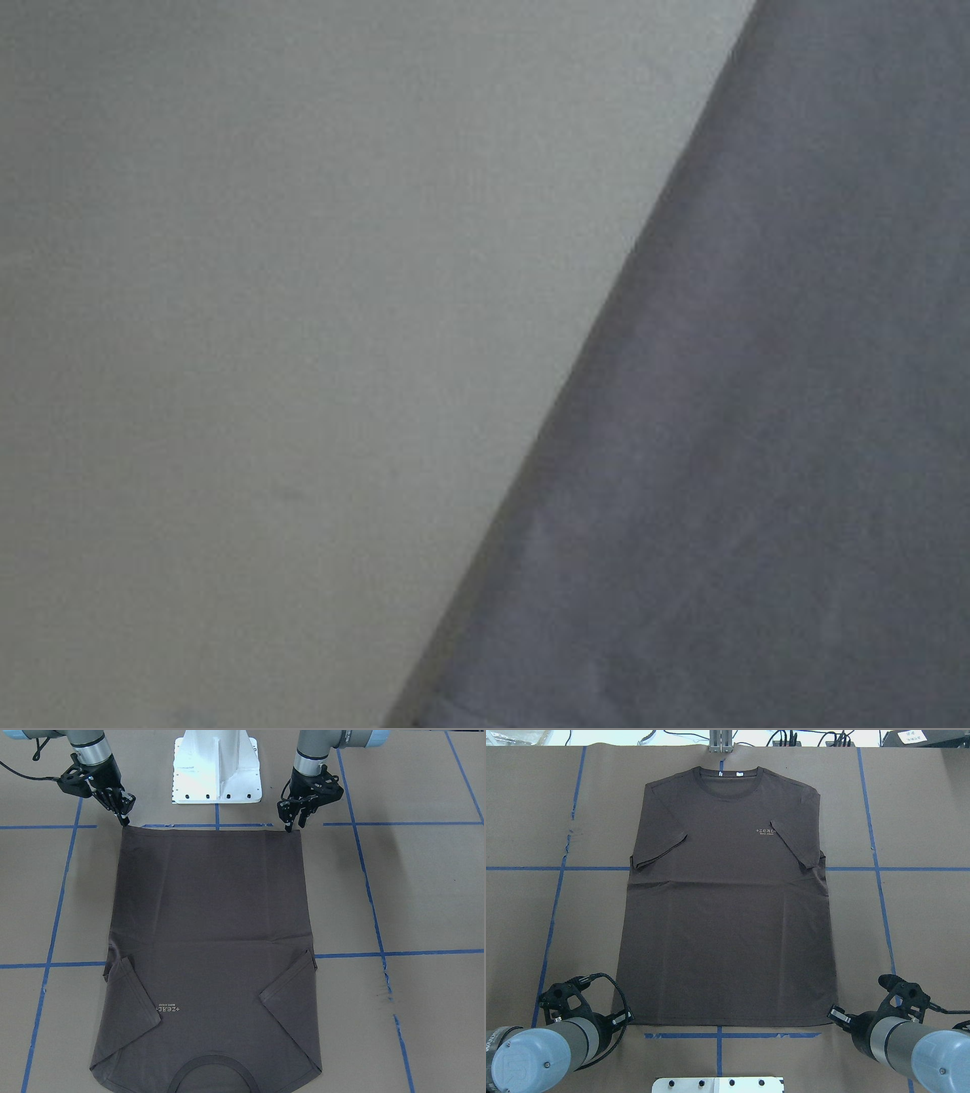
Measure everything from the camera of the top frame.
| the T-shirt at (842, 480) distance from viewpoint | 19.1 cm |
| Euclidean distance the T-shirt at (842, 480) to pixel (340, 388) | 9.6 cm |
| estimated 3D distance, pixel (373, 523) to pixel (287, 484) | 1.7 cm |
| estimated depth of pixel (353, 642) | 16.9 cm |
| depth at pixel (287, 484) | 17.1 cm |
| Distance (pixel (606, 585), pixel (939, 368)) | 8.0 cm |
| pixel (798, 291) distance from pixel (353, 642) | 10.7 cm |
